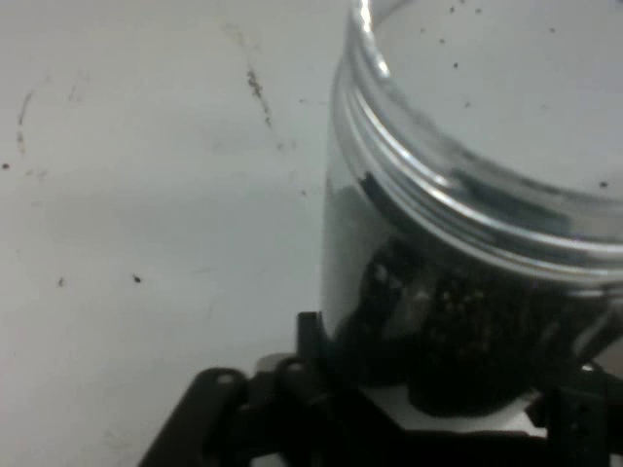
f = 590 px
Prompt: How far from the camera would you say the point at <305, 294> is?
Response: Roughly 25.3 centimeters.

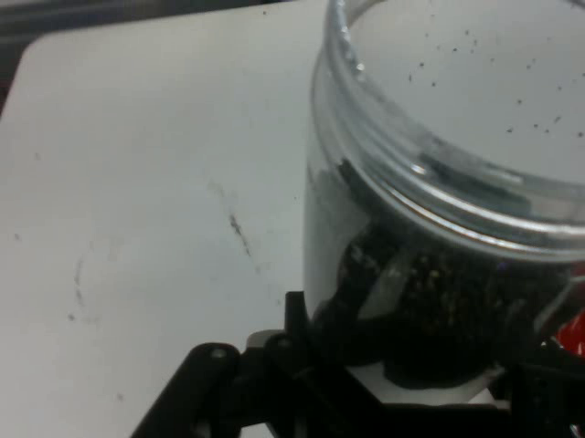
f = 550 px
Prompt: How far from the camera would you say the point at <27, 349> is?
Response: Roughly 36.7 centimeters.

